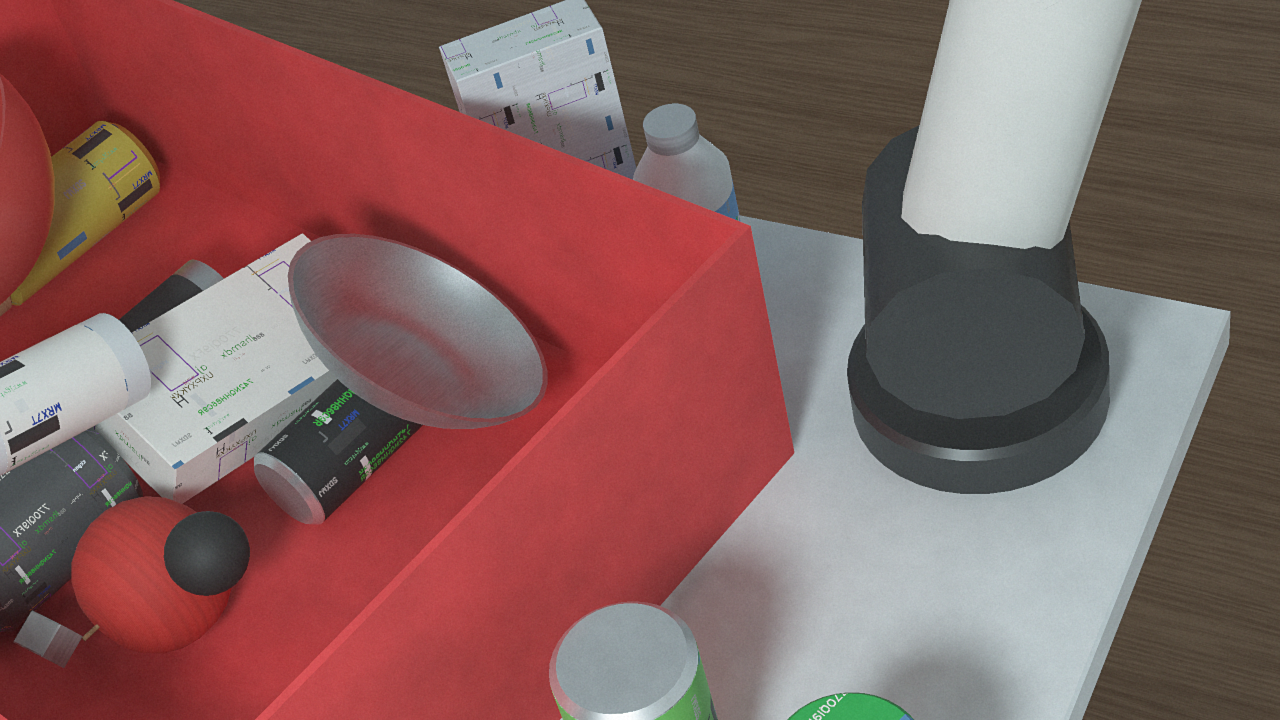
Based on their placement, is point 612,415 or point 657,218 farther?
point 657,218

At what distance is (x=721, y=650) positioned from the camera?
0.97 metres

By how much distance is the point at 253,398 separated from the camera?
3.499 feet

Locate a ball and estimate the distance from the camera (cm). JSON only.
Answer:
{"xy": [206, 553], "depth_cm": 94.6}

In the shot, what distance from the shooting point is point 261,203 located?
1.28m

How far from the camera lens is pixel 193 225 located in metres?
1.28

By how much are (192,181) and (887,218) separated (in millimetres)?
567

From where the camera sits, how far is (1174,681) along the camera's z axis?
1.92 metres

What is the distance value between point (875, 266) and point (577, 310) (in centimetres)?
20.8

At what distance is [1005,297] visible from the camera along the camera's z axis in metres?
0.91

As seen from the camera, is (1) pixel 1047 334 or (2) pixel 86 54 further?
(2) pixel 86 54

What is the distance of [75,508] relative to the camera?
40.83 inches

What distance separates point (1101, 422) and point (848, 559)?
155 millimetres

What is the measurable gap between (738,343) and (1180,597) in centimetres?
118.1

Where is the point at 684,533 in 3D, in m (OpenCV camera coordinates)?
(0.023, 0.090, 0.986)

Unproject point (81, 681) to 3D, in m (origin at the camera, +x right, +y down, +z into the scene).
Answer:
(-0.301, 0.173, 1.026)

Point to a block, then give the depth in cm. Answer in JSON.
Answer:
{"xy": [48, 639], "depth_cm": 97.5}

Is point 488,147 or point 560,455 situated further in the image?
point 488,147

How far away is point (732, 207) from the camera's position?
1.10 metres
